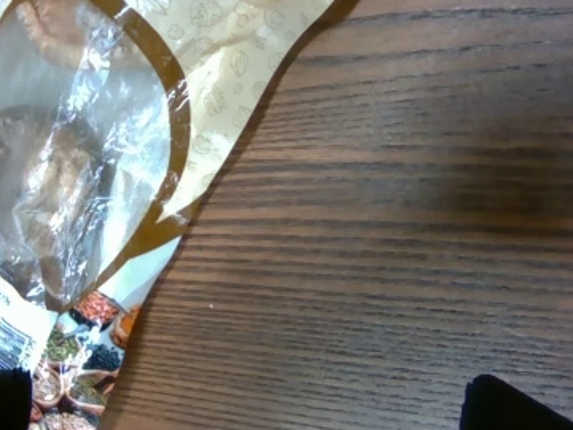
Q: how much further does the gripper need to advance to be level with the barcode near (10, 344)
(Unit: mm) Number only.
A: 73
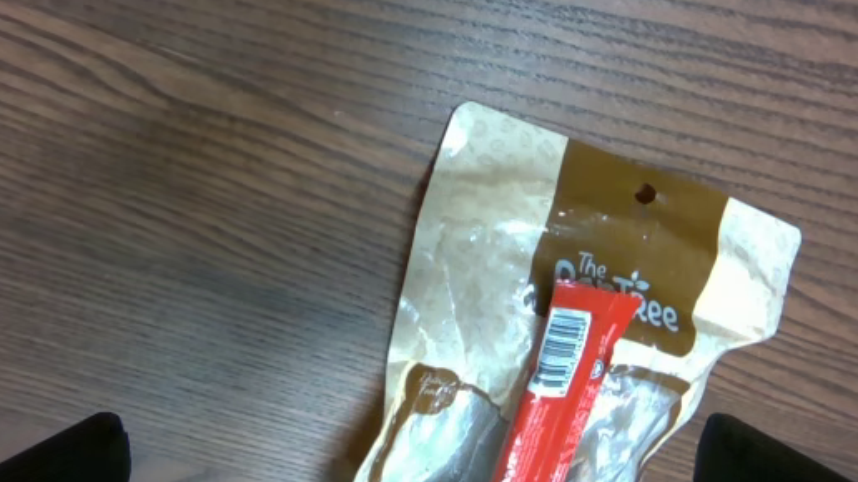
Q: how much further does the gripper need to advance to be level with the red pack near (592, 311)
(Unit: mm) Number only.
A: 87
